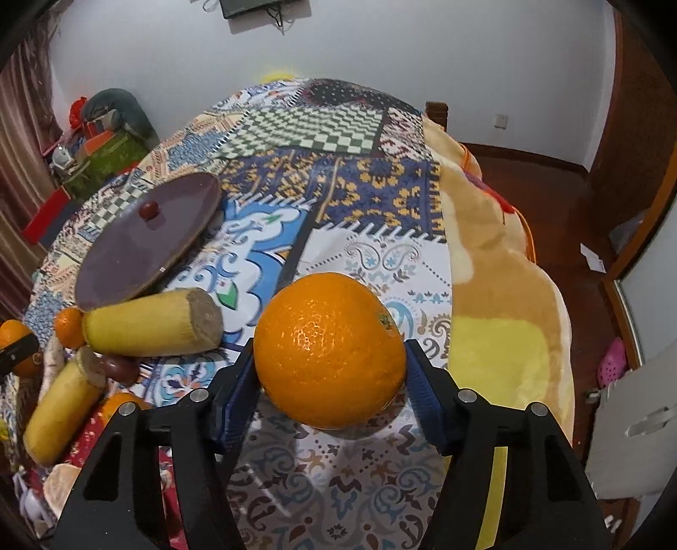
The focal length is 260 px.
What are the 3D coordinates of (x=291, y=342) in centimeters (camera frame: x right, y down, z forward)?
(-1.3, 2.0, 8.4)

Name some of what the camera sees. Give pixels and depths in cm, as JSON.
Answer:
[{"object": "yellow-orange blanket", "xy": [499, 296], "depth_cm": 15.2}]

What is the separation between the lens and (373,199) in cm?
21.5

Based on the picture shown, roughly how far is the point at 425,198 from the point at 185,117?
1.645 m

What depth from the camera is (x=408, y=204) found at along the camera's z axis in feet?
0.682

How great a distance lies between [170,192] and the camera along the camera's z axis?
0.255m

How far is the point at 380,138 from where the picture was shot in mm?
295

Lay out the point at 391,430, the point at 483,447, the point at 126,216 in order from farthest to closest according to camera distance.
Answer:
the point at 126,216 > the point at 391,430 > the point at 483,447

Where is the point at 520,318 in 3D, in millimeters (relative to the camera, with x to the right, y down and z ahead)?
(130, 26, 144)

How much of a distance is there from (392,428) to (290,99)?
0.550 m

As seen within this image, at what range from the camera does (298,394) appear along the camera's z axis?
0.081 metres

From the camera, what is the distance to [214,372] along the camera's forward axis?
0.126 meters

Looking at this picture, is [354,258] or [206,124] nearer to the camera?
[354,258]

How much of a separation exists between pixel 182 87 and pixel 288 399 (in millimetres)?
1697

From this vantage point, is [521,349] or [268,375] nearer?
[268,375]

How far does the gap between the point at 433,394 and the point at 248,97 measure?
60.4 cm

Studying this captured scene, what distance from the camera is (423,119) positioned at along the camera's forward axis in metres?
0.404

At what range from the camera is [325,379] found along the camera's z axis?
7.9 cm
